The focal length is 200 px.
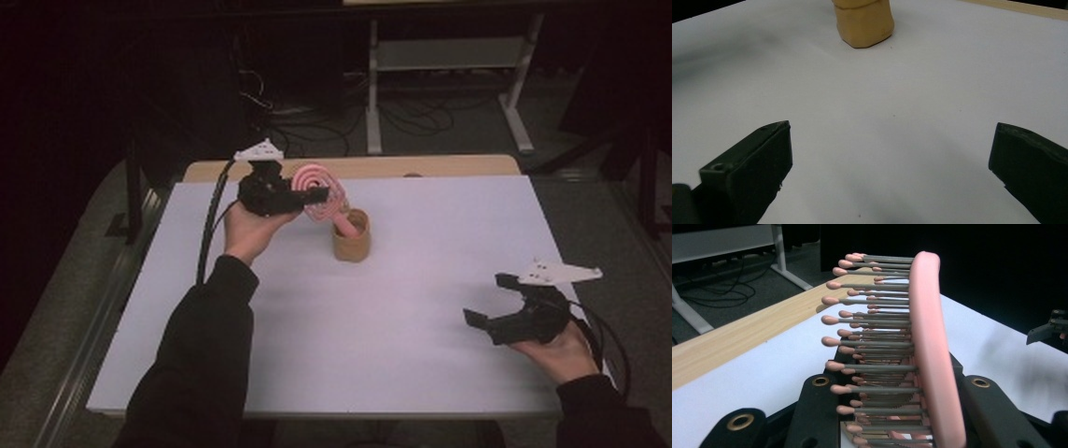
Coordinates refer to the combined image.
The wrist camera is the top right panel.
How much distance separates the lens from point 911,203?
5.71 inches

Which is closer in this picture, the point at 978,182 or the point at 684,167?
the point at 978,182

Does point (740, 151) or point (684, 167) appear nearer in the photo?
point (740, 151)

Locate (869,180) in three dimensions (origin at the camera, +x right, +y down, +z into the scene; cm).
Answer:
(0.0, 5.5, 16.1)

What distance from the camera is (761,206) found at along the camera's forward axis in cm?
6.8

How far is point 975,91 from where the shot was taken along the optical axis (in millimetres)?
210

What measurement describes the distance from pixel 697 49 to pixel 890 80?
1.202 ft

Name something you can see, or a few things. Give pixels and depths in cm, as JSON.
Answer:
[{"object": "cup", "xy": [865, 20], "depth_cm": 26.7}]

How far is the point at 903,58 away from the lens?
26.5cm

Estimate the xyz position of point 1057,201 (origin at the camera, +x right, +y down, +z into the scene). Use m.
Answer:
(0.057, 0.027, 0.061)

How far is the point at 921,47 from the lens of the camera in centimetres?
27.8

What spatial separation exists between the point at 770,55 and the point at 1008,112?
0.325 m

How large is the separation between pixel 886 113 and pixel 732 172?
16.0cm

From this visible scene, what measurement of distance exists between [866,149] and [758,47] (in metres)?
0.285

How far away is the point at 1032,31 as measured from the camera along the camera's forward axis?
10.73 inches

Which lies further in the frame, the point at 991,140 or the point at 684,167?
the point at 684,167

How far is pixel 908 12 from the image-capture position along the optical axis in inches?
13.90

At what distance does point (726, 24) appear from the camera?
432mm
